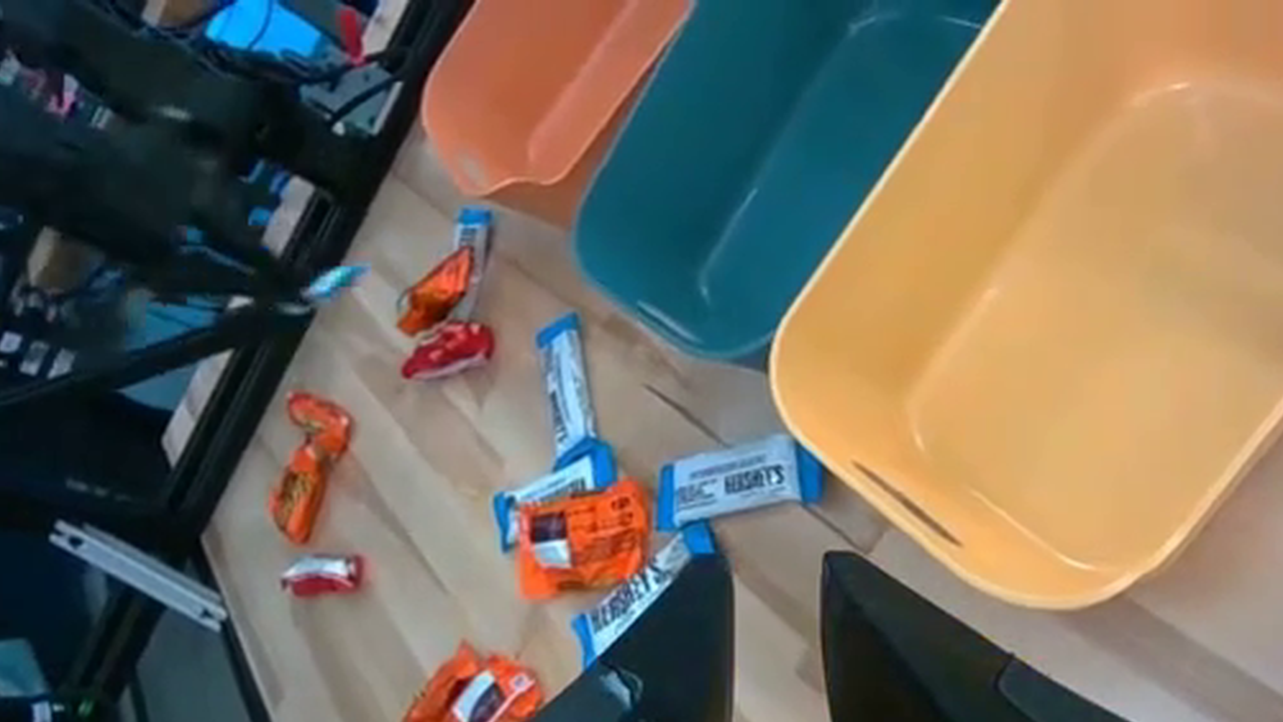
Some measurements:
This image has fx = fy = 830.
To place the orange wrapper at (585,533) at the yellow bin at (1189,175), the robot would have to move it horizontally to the right in the image.
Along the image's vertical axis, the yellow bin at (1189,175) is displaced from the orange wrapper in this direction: up.
